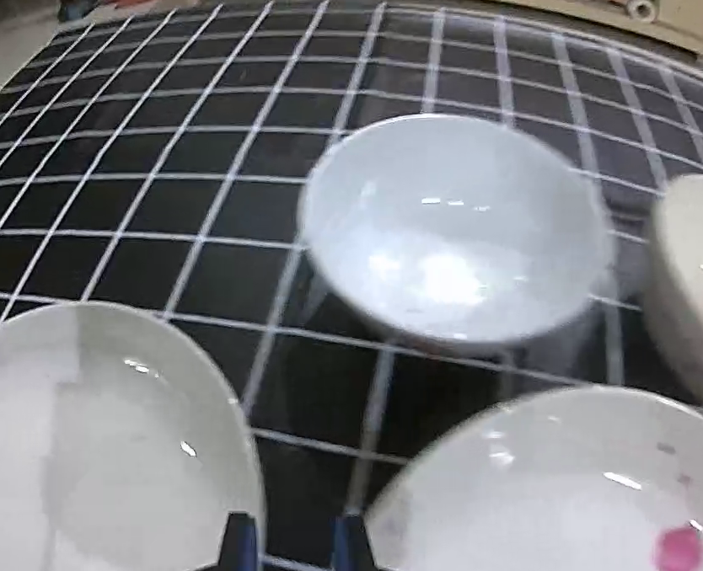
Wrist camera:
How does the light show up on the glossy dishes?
It makes bright white reflections on their shiny surfaces.
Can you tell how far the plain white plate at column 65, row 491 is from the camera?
Along the camera's viewing axis, the plain white plate at column 65, row 491 is 0.158 meters out.
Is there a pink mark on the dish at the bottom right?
Yes, there is a pink mark on it.
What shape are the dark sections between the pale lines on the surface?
They are four-sided, like squares seen at an angle.
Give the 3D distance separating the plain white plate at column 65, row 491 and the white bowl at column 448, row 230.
The vector from the plain white plate at column 65, row 491 to the white bowl at column 448, row 230 has a length of 0.184 meters.
